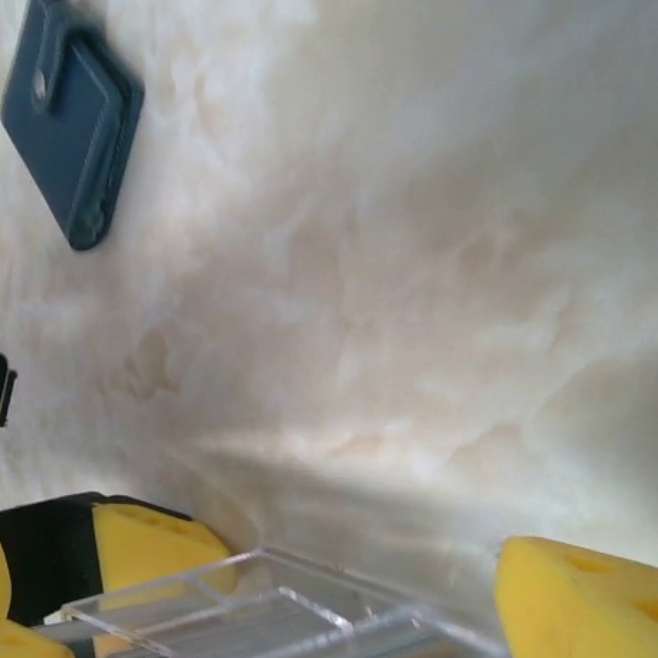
(1) Determine how far the end effector tips are from the leather. Use cm.
Solution: Measured from the fingertips, the leather is 20.8 cm away.
